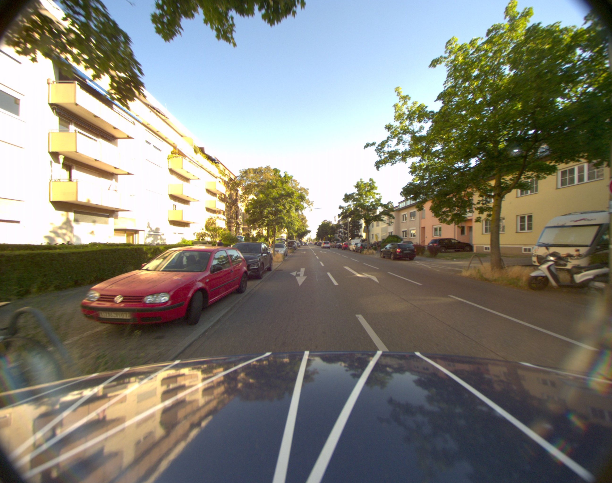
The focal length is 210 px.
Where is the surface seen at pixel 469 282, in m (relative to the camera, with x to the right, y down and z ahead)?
(6.67, 1.61, 8.85)

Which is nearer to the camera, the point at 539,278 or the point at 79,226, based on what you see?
the point at 539,278

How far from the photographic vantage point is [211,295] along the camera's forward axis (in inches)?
180

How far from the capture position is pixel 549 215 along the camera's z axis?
1641 cm

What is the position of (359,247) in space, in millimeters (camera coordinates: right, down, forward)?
(7227, 572, 29802)

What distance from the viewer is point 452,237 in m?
27.3

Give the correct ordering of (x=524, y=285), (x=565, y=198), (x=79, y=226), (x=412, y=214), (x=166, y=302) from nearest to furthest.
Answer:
(x=166, y=302) < (x=524, y=285) < (x=79, y=226) < (x=565, y=198) < (x=412, y=214)

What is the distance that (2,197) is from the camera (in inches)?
398

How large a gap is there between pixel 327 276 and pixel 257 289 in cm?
344

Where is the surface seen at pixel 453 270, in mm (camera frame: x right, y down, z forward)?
(8309, 1535, 12187)

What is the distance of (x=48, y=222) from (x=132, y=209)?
4346 millimetres

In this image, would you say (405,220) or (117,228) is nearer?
(117,228)

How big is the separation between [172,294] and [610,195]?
998 centimetres

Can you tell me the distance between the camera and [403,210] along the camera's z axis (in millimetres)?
41113

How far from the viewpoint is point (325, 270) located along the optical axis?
12.1 m

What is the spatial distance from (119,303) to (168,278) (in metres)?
1.03

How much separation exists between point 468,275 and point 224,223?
104 ft

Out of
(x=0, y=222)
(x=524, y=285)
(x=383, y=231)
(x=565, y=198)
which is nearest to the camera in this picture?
(x=524, y=285)

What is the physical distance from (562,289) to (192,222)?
2860 centimetres

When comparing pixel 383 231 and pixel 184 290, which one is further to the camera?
pixel 383 231

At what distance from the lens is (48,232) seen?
11911 millimetres

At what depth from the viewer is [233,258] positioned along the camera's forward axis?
626 cm

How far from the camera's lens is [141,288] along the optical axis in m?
3.84
